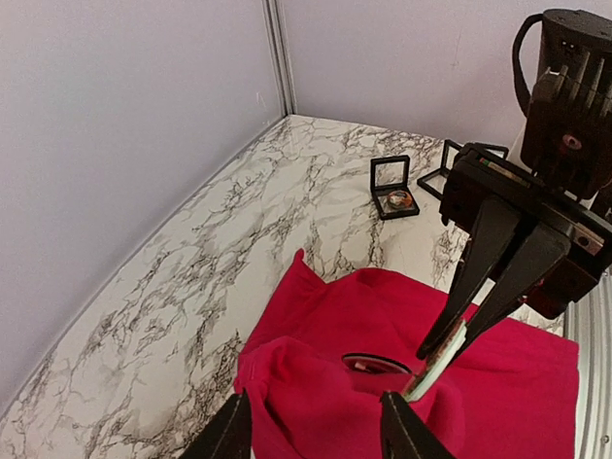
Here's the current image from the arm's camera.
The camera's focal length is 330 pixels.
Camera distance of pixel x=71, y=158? 16.9 inches
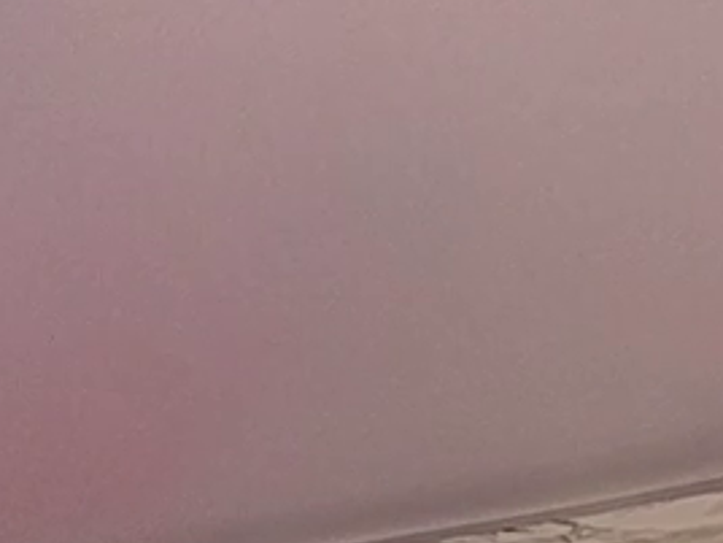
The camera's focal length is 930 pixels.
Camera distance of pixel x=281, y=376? 23.1 inches
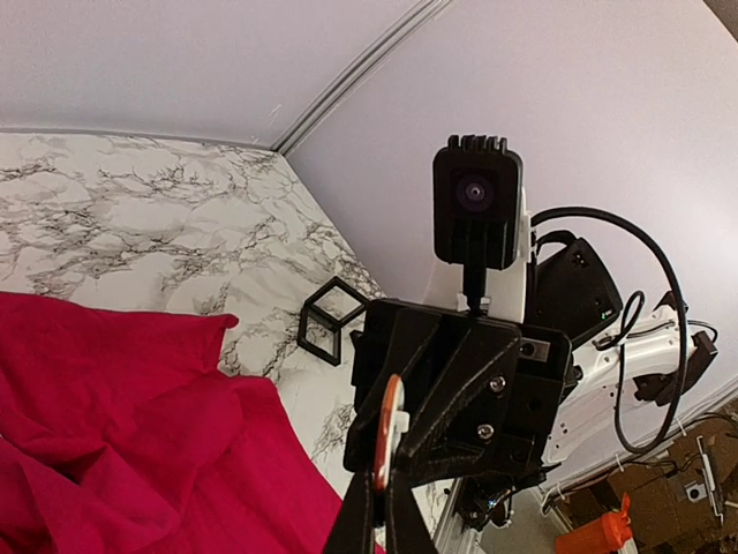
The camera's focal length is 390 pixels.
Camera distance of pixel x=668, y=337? 12.3 inches
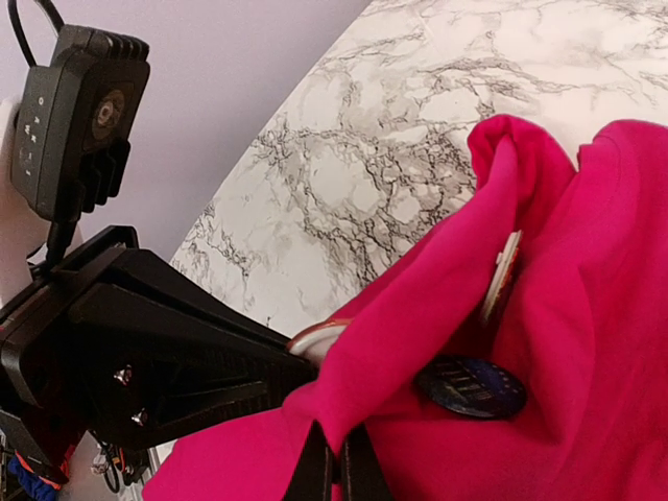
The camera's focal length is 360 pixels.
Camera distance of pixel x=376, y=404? 3.2 inches
